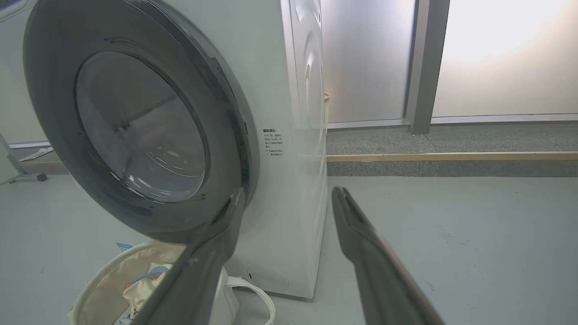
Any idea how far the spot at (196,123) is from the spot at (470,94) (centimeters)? 138.0 centimetres
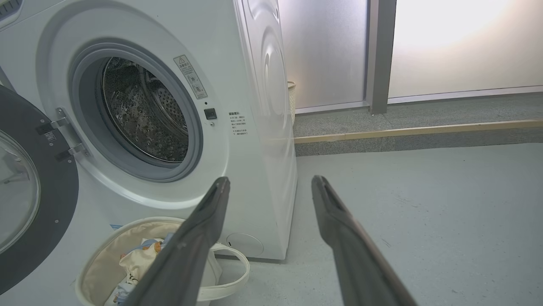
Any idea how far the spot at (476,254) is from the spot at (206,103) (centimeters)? 81.7 centimetres
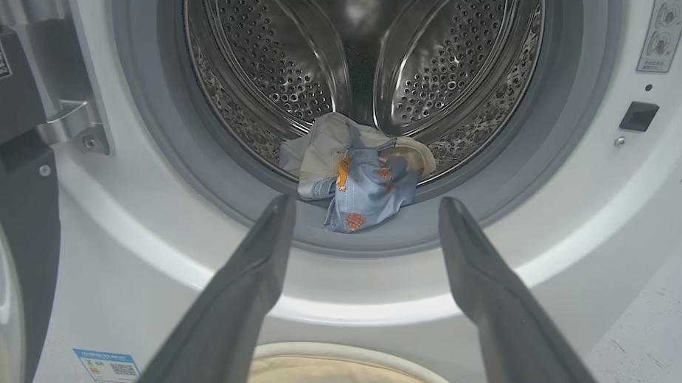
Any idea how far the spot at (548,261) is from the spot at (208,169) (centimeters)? 31.7 centimetres
